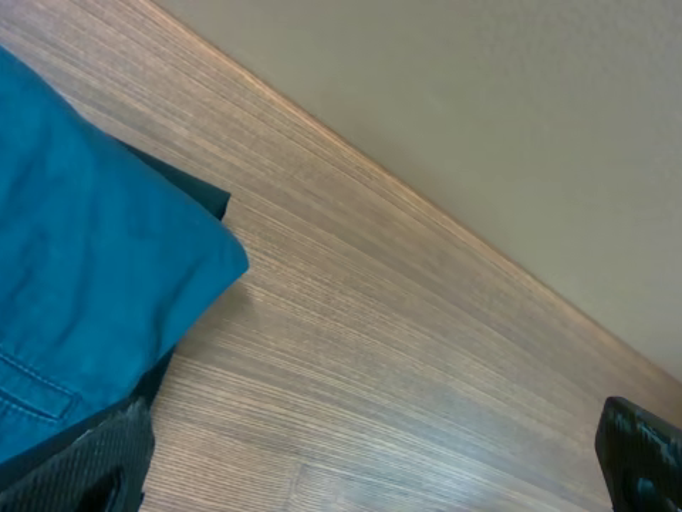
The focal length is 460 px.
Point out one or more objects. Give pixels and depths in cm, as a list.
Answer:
- blue garment (39, 256): 22.3 cm
- pale wall (564, 128): 35.4 cm

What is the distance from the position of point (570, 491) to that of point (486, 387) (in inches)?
6.36

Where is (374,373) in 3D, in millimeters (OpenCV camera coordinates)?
(29, 101, 397)

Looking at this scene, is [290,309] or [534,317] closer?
[290,309]

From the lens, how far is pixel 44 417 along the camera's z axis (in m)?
0.21

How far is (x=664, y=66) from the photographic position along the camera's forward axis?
0.28m

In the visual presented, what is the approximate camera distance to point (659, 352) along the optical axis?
1.993ft

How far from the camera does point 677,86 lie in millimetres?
293

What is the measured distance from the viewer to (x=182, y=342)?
326 mm

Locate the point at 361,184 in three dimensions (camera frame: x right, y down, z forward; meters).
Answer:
(0.021, -0.070, 0.449)

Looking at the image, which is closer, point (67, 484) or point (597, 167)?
point (67, 484)

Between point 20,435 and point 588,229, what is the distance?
0.46 m

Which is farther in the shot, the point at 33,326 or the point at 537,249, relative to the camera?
the point at 537,249

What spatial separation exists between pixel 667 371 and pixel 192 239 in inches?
28.19

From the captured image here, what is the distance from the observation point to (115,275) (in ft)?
0.78

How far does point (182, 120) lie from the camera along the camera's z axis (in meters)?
0.37

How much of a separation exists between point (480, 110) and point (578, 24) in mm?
97

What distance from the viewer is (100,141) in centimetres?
25.3
